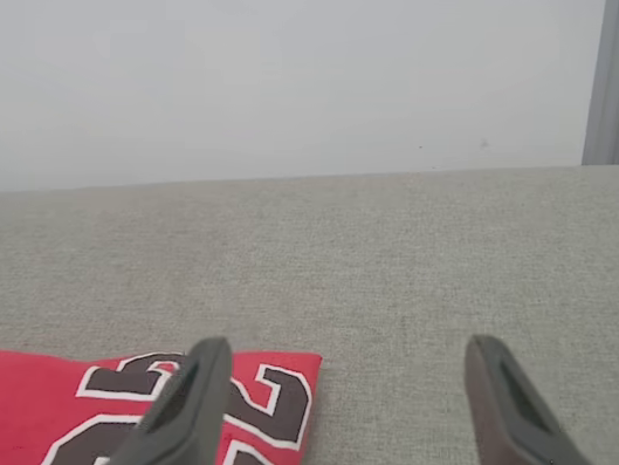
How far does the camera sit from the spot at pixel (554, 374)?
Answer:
I'd say 24.6cm.
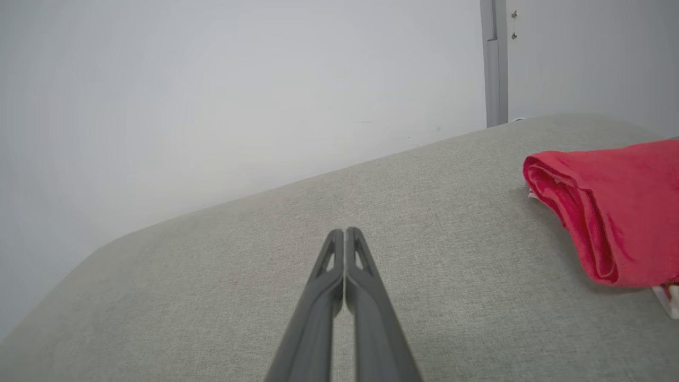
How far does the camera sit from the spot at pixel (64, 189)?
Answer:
I'd say 75.2cm.
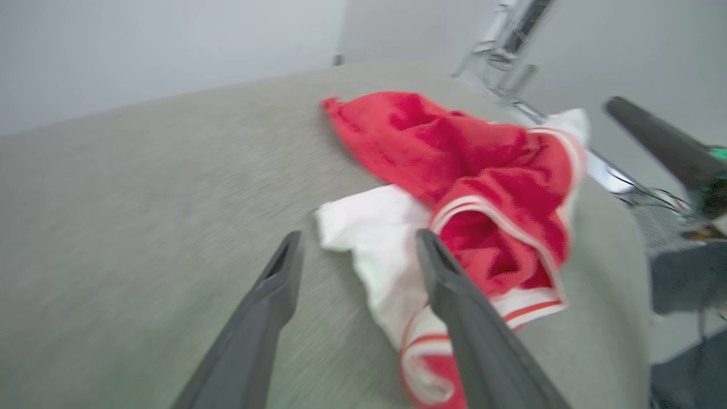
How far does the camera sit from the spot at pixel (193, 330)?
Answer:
I'd say 13.9cm.
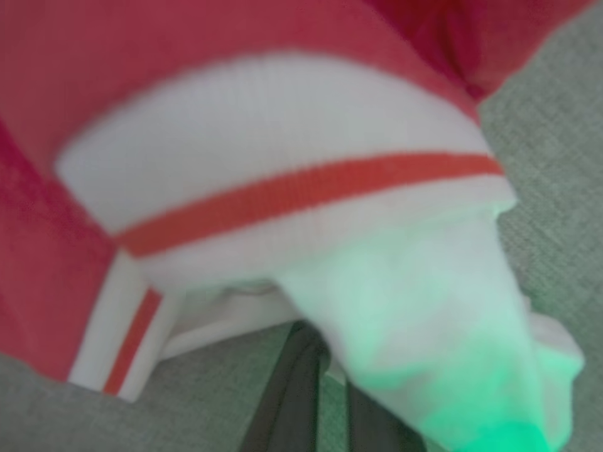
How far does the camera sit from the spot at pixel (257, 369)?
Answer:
I'd say 8.2cm.
